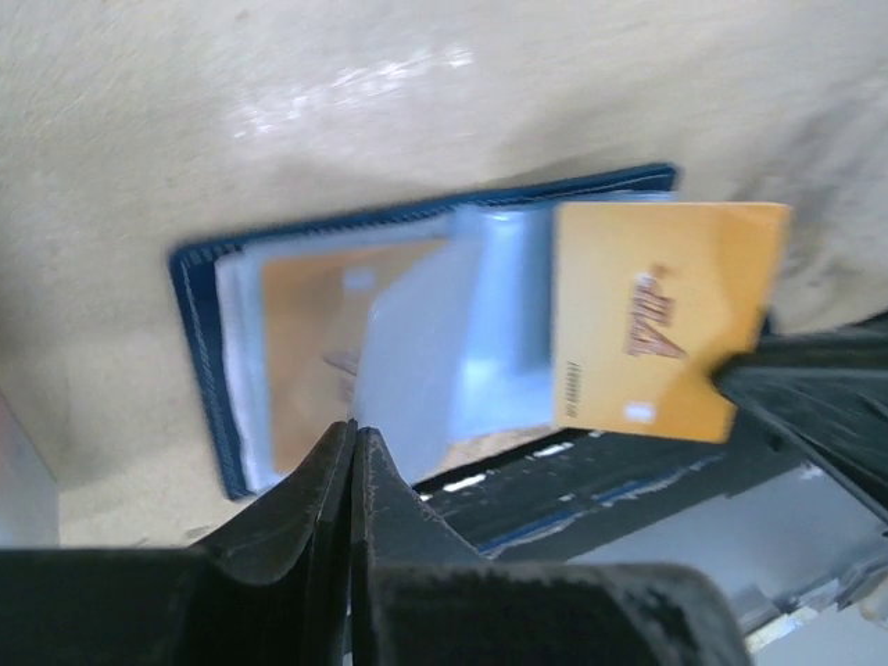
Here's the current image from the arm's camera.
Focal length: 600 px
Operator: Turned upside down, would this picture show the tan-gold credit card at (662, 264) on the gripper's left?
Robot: yes
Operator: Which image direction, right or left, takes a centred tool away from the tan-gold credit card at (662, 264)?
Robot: left
